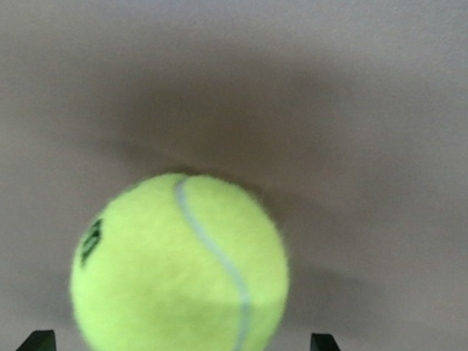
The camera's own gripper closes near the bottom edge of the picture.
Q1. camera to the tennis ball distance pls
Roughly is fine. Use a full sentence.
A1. The distance between the lens and the tennis ball is 12 cm.

